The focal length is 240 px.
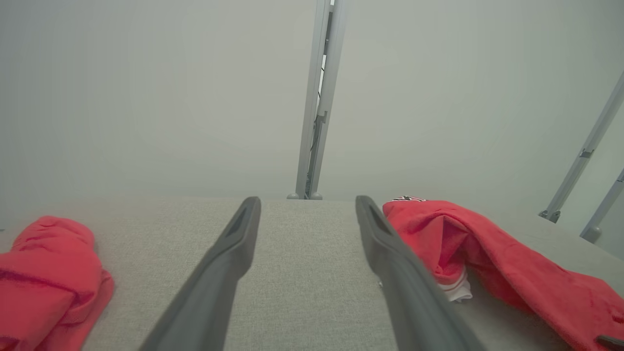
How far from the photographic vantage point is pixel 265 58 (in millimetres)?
590

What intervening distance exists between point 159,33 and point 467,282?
72.0 centimetres

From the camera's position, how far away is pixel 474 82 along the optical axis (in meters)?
0.699

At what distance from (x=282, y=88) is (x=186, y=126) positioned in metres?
0.266

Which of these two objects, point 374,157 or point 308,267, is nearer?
point 308,267

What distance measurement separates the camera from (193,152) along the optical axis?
653 mm

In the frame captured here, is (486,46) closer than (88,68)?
No

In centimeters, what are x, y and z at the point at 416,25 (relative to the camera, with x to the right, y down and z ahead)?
(26.9, -36.8, 61.8)

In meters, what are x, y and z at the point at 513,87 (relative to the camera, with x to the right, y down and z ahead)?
(0.616, -0.242, 0.720)

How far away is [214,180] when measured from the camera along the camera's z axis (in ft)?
2.277

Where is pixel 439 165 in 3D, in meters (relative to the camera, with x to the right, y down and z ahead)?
(0.420, -0.006, 0.795)

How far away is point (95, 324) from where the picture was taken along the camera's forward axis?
0.631ft

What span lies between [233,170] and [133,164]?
0.853ft

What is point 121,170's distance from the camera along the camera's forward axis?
25.16 inches

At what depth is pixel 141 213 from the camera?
14.15 inches

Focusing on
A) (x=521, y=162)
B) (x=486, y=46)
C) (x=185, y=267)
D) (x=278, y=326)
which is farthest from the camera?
(x=521, y=162)

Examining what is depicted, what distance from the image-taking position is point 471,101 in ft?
2.364

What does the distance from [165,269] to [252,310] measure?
11.1 cm

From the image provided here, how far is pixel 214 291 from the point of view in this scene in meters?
0.063

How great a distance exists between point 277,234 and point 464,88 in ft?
2.284

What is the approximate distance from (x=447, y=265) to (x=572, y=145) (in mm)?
1021

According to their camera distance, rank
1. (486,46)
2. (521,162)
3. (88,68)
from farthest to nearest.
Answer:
(521,162), (486,46), (88,68)

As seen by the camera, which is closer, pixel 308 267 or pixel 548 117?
pixel 308 267
